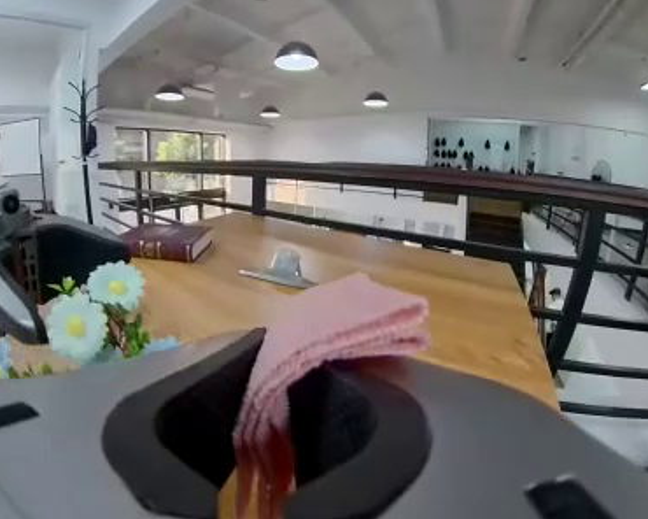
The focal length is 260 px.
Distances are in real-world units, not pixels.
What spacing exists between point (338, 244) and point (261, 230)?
0.866 ft

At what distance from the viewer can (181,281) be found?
489 millimetres

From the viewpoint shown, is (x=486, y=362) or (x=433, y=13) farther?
(x=433, y=13)

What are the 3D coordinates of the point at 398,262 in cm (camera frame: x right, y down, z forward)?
(19.1, 0.9, 69.3)

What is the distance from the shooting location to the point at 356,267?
2.118ft

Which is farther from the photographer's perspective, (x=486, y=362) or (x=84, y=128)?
(x=84, y=128)

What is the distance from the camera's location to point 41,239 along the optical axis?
0.16 meters

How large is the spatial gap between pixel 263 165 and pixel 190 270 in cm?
72.4

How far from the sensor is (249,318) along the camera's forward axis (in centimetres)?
41.9

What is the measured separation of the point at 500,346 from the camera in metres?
0.39

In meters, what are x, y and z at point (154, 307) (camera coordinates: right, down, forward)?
(-0.279, 0.092, 0.398)

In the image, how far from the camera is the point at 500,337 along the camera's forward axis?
16.07 inches

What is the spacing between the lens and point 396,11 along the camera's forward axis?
10.333ft

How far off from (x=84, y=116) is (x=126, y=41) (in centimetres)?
80.6

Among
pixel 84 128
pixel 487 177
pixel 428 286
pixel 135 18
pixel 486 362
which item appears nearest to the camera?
pixel 486 362

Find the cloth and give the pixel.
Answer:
(333,332)

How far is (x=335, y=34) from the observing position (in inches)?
149.05

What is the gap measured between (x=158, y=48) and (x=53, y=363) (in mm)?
5814
